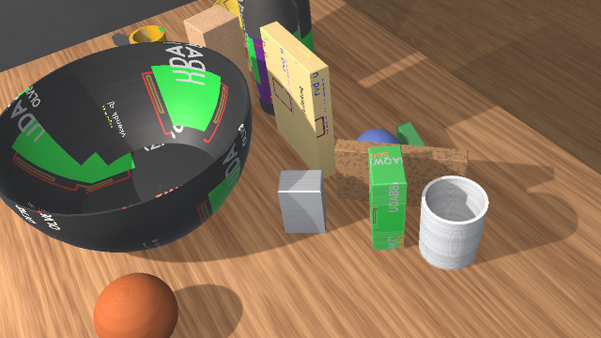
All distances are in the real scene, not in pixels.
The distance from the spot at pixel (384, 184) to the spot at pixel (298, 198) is 7.5 cm.
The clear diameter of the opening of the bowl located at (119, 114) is 20.4 cm.
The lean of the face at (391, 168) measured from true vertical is 90°.
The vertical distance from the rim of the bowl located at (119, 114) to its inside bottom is 9.0 cm.
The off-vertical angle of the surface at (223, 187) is 16°.
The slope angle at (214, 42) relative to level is 90°.
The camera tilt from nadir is 45°.
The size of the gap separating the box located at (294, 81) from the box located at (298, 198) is 3.6 cm.
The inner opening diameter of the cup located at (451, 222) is 4.1 cm.
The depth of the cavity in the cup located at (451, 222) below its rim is 5.4 cm.
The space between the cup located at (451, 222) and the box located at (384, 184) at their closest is 1.1 cm.
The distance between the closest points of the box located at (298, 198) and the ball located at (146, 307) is 10.3 cm.
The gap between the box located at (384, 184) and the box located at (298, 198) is 3.6 cm.
